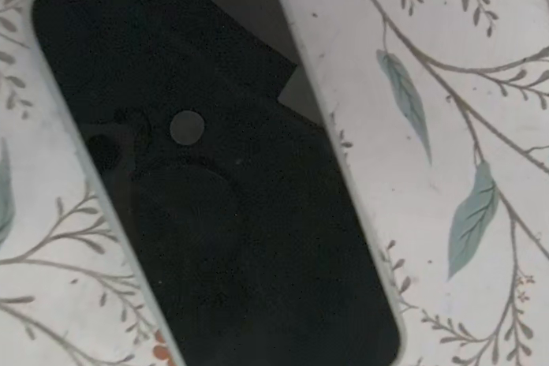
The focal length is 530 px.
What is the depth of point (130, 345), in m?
0.166
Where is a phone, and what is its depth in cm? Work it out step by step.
Position in the image: (163, 31)
Endpoints: (120, 226), (328, 134)
Size in the image = √((328 − 120)² + (226 − 134)²) = 227 px
Real size ≈ 6.8 cm
Distance from the camera = focal length × real size / size in the image = 530 × 6.8 / 227 = 15.9 cm
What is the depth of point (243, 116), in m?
0.160
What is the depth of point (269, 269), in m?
0.162
